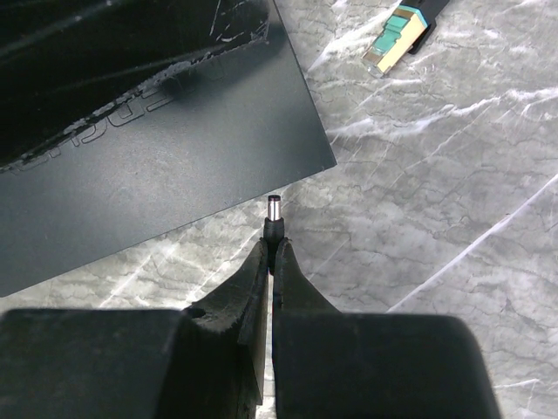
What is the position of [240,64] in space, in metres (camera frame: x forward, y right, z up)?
(0.121, -0.016, 0.051)

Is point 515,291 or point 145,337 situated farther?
point 515,291

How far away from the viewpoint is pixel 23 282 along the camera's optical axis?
0.148 m

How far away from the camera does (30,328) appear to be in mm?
33

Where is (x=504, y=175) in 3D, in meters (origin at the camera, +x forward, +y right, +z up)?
(0.145, 0.093, 0.013)

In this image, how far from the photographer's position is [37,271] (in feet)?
0.480

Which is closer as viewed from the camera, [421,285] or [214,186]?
[214,186]

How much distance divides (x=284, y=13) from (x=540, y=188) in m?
0.129

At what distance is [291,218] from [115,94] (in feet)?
0.302

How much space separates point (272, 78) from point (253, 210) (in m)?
0.060

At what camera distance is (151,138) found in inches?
5.10

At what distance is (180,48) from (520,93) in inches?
5.10

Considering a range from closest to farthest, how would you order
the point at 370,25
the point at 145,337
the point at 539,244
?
1. the point at 145,337
2. the point at 370,25
3. the point at 539,244

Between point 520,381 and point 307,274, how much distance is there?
127 millimetres

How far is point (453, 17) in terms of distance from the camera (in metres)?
0.128

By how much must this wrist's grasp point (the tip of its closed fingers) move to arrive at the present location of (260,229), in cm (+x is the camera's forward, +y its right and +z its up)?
(1.1, -0.7, 0.8)

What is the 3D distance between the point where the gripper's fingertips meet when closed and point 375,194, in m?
0.051

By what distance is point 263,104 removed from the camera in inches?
4.99

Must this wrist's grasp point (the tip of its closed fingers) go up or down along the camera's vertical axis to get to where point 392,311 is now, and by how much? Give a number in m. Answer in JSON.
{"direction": "down", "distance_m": 0.033}

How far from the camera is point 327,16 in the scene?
0.131 metres

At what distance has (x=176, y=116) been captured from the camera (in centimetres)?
12.7

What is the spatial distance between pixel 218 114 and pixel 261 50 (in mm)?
28

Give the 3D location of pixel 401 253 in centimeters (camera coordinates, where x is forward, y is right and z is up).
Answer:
(15.9, 5.4, -2.1)

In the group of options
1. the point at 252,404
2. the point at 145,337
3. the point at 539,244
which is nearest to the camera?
the point at 145,337

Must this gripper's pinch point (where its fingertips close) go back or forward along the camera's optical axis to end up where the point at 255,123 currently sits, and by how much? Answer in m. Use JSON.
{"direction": "back", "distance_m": 0.020}

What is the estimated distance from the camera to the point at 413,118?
0.140 metres

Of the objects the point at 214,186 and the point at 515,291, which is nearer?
the point at 214,186
